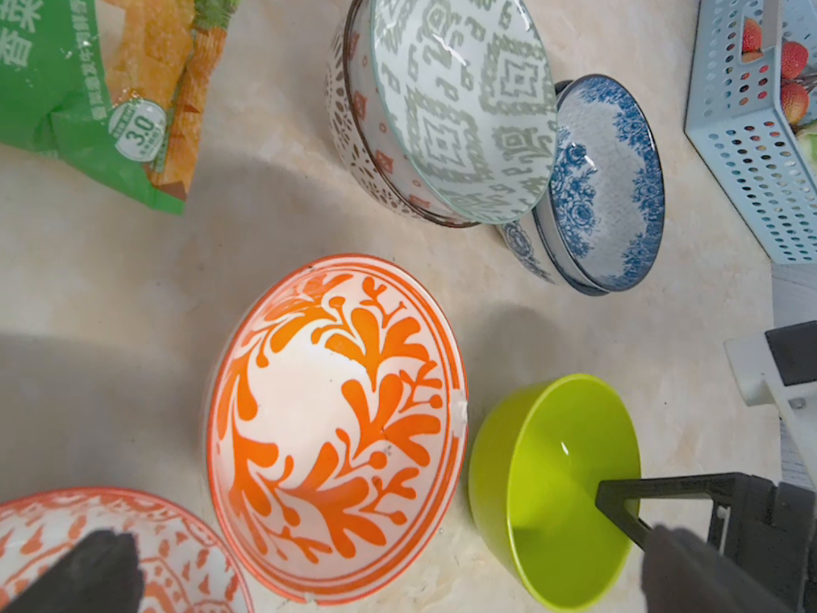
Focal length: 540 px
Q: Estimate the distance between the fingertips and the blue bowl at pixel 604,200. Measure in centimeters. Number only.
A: 30.5
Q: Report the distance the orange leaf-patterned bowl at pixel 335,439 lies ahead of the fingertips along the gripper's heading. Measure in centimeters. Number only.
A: 11.1
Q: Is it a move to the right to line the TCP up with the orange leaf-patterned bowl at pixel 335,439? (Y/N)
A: N
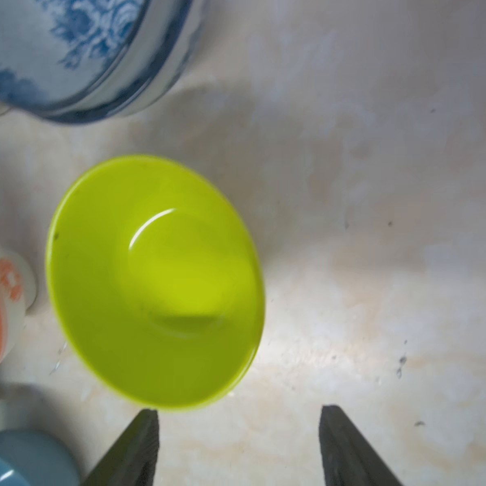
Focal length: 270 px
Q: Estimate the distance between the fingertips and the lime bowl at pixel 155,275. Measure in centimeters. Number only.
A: 9.2
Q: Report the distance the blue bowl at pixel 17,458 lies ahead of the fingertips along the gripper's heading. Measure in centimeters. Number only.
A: 5.3
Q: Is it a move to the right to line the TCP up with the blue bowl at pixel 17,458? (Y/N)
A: N
